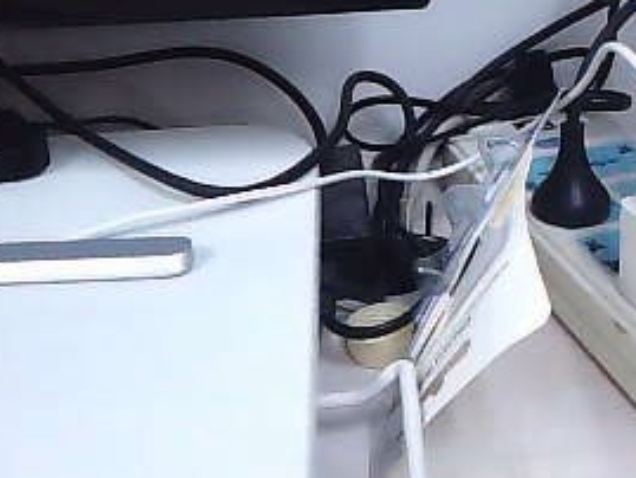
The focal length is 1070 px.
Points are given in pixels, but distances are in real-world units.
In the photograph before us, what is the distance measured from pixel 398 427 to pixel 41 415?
119mm

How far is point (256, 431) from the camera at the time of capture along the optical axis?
32.4 cm

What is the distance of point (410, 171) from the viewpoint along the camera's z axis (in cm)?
55.8

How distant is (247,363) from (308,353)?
0.020m

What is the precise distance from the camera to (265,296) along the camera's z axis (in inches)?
15.48

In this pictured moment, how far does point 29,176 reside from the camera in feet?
1.662

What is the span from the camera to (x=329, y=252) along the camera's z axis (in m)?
0.480

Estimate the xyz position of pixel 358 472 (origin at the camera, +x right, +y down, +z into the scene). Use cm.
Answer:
(1.4, 8.1, 37.9)

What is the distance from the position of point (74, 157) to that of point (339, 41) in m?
0.169

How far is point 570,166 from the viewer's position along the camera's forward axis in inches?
18.79

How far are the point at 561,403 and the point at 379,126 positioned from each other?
0.242 meters

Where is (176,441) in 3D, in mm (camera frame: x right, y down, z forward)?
(-42, 60, 323)

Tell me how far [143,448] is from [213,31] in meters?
0.326

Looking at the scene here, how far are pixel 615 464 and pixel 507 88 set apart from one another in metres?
0.272

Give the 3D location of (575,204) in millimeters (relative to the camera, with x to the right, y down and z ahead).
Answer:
(116, -15, 476)

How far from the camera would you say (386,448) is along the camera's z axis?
14.97 inches

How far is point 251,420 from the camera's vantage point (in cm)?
32.9

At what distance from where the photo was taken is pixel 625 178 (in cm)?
50.8
